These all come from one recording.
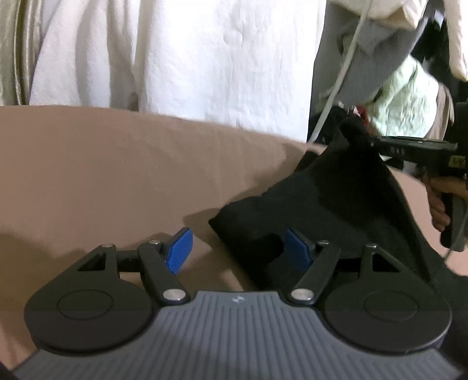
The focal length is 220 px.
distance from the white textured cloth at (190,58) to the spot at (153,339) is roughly 567 mm
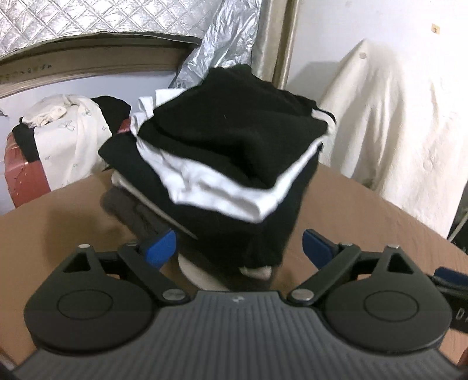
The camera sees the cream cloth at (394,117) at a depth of 704 mm.
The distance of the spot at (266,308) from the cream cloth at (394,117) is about 988 mm.
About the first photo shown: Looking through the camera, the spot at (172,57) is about 448 mm away.
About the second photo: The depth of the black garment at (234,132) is 202 mm.
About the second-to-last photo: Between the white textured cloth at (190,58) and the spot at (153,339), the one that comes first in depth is the spot at (153,339).
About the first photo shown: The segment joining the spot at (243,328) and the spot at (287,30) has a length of 629 mm.
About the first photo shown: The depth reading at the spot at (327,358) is 39 mm.
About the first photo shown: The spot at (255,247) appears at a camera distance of 164 mm.
